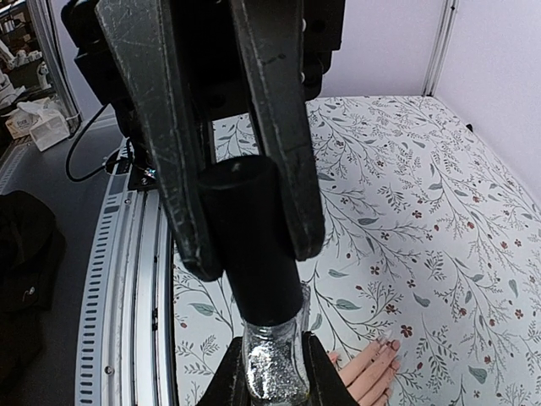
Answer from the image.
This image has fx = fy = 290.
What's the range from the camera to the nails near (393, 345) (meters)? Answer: 0.264
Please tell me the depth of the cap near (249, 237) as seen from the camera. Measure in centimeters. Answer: 5.0
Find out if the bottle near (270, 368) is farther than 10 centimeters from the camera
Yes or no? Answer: no
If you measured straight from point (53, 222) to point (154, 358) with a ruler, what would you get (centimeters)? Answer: 29.3
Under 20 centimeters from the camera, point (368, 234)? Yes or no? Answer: no
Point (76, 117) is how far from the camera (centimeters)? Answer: 61.2
